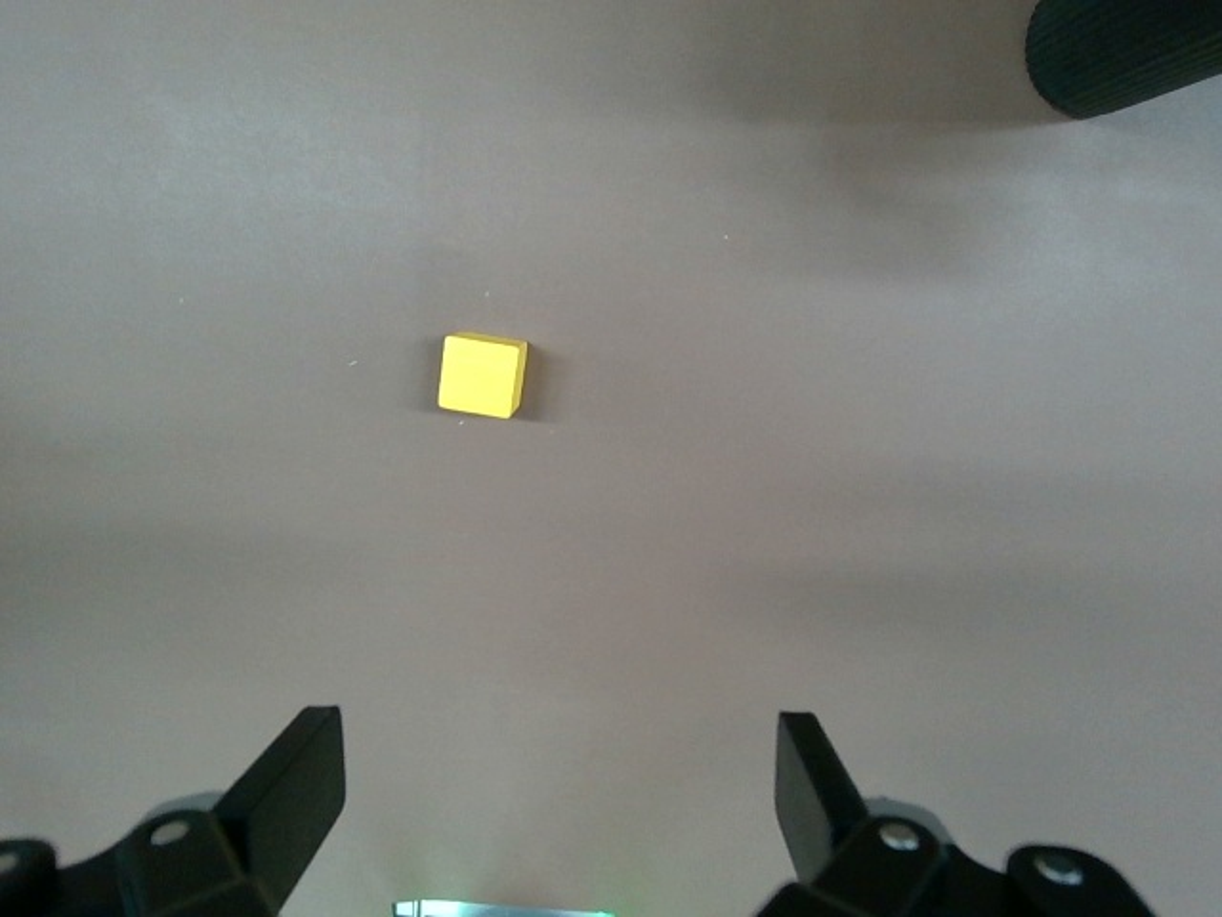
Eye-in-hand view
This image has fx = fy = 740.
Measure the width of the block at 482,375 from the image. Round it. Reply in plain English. Around 6 centimetres across.
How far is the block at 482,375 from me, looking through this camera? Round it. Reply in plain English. It's 49 centimetres away.
